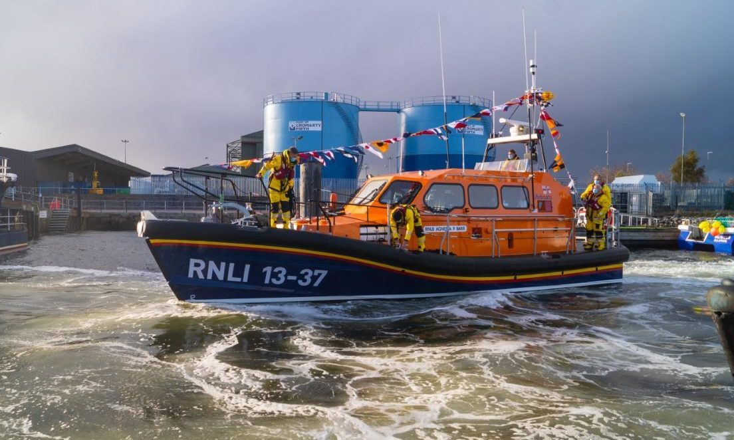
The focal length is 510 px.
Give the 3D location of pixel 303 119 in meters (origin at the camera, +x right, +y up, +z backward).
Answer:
(-3.65, 5.75, -29.41)

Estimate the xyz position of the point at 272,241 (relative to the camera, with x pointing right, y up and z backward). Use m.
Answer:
(-1.14, -0.26, -6.17)

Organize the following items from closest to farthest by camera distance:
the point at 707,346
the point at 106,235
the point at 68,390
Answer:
the point at 68,390, the point at 707,346, the point at 106,235

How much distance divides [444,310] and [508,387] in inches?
106

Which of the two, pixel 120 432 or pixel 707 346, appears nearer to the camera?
pixel 120 432

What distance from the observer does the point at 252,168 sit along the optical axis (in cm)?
3628

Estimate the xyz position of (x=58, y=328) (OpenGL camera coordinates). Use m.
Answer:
(-3.39, -1.19, -5.63)

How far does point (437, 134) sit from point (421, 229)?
2727mm

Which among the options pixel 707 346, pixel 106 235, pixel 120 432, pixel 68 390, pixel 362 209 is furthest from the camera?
pixel 106 235

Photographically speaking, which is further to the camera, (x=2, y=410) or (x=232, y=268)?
(x=232, y=268)

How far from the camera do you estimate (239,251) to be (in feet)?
20.1

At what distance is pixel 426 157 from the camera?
30.0 m

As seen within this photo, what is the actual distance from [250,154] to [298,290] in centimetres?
3311

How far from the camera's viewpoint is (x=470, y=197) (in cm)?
777

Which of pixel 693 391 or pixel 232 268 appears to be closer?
pixel 693 391

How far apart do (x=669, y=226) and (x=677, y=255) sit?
456 centimetres

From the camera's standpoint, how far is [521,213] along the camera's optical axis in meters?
8.22

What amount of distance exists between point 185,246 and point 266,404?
288 cm

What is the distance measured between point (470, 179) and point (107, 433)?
5933 mm

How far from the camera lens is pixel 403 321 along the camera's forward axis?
20.6 ft

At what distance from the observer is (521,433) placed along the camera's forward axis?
337 cm

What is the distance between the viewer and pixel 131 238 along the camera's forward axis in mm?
20375

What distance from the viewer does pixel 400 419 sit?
354 cm
